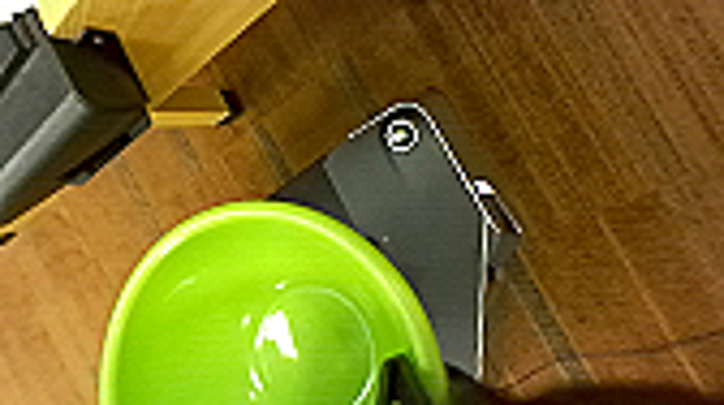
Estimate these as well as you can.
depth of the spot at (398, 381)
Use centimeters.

The spot at (398, 381) is at a depth of 10.2 cm.

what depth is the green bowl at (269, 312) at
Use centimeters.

The camera sees the green bowl at (269, 312) at a depth of 15.9 cm.

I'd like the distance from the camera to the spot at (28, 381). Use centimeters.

In camera coordinates, the spot at (28, 381) has a depth of 216.1 cm.

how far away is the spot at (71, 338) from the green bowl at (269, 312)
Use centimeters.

distance from the green bowl at (269, 312) to the spot at (71, 338) is roughly 226.7 cm

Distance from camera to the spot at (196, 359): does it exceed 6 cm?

Yes

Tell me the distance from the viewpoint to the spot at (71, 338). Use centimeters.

From the lens, the spot at (71, 338) is about 186.9 cm away.

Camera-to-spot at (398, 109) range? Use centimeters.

The spot at (398, 109) has a depth from the camera of 67.5 cm.

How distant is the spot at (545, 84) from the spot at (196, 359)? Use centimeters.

The distance separating the spot at (196, 359) and the spot at (545, 84) is roughly 87.7 cm.

